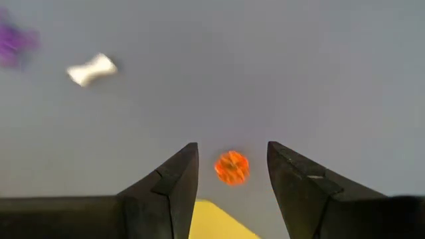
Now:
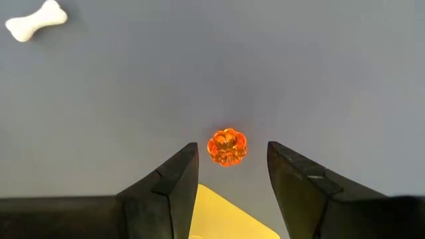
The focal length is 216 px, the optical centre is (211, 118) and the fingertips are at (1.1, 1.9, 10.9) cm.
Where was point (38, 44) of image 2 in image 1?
[93, 89]
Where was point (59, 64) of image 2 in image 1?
[105, 102]
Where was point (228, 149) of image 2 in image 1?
[233, 170]
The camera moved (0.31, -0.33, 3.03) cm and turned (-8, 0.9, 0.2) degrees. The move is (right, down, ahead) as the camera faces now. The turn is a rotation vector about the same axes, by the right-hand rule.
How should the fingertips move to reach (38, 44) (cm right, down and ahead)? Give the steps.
Same point in image 1: (93, 89)
Lens distortion: small
Corrected for the turn = (93, 89) rotated by (8, -0.9, -0.2) degrees = (85, 58)
Disparity in x = 85 - 38 = 47 px
Pixels from centre = 85 - 211 = -126 px
Depth = (focal length * move right - pixels from centre * move ahead) / disparity = (216 * 0.31 - (-126) * 3.03) / 47 = (66.96 - (-381.78)) / 47 = 448.74 / 47 = 9.5 cm
Right of the camera ~ -7.8 cm
Down from the camera ~ -3.4 cm
Offset = (right, down, depth) - fingertips = (-7.8, -3.4, 9.5) - (1.1, 1.9, 10.9) = (-8.9, -5.3, -1.4) cm
Between the fingers? no
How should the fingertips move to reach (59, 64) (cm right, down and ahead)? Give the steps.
Same point in image 1: (105, 102)
Lens distortion: small
Corrected for the turn = (105, 102) rotated by (8, -0.9, -0.2) degrees = (98, 71)
Disparity in x = 98 - 59 = 39 px
Pixels from centre = 98 - 211 = -113 px
Depth = (focal length * move right - pixels from centre * move ahead) / disparity = (216 * 0.31 - (-113) * 3.03) / 39 = (66.96 - (-342.39)) / 39 = 409.35 / 39 = 10.5 cm
Right of the camera = (x - centre x) * depth / focal length = (59 - 211) * 10.5 / 216 = -7.4 cm
Down from the camera = (y - centre y) * depth / focal length = (64 - 118) * 10.5 / 216 = -2.6 cm
Offset = (right, down, depth) - fingertips = (-7.4, -2.6, 10.5) - (1.1, 1.9, 10.9) = (-8.5, -4.5, -0.4) cm
Between the fingers? no
